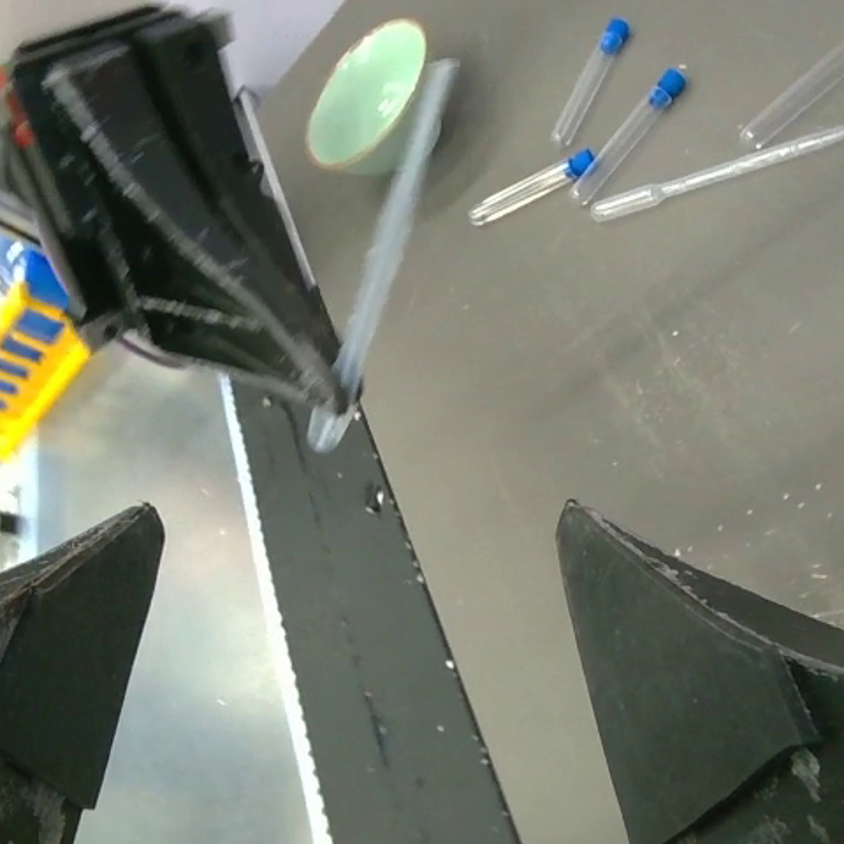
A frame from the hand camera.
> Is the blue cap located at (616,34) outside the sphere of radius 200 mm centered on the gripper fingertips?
Yes
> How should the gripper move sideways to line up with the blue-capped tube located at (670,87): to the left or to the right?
right
